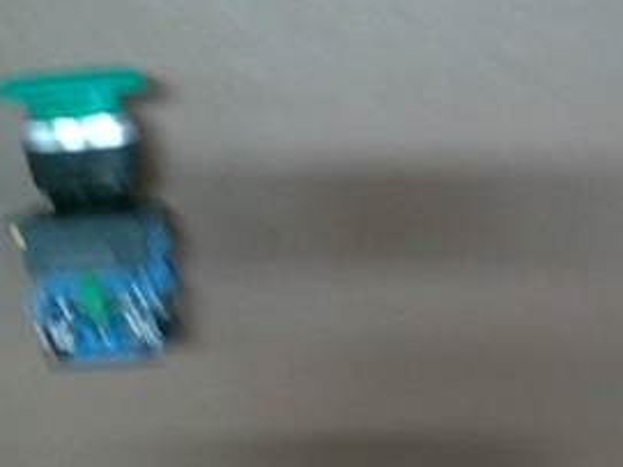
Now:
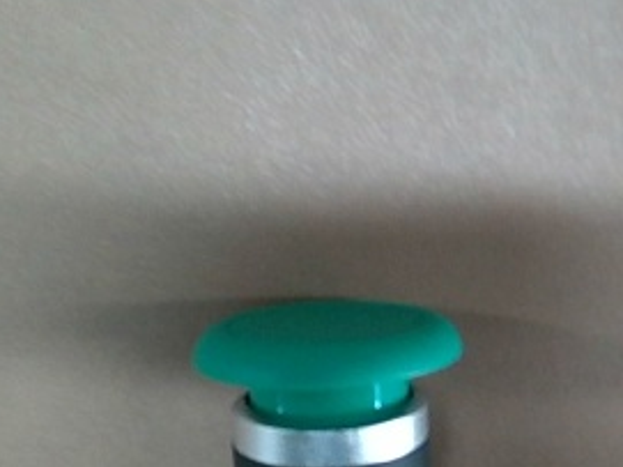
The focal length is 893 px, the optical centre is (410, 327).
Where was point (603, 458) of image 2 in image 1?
[254, 153]
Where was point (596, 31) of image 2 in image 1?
out of view
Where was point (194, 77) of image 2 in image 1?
out of view
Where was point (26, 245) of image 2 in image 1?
out of view
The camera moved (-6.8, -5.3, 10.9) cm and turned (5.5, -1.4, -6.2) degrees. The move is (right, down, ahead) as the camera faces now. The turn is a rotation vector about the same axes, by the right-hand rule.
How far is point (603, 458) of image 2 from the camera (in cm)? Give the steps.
In image 1: (254, 153)
Lens distortion: small
Corrected for the turn = (254, 153) rotated by (-5.5, 1.4, 6.2) degrees = (293, 227)
Shift in x = 293 - 603 = -310 px
Pixels from centre = 293 - 410 = -117 px
Depth = (focal length * move right - pixels from centre * move ahead) / shift = (893 * (-6.8) - (-117) * 10.9) / (-310) = (-6072.4 - (-1275.3)) / (-310) = -4797.1 / (-310) = 15.5 cm
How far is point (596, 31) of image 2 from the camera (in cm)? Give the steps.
In image 1: out of view, so can't triangulate
Depth: about 14.4 cm
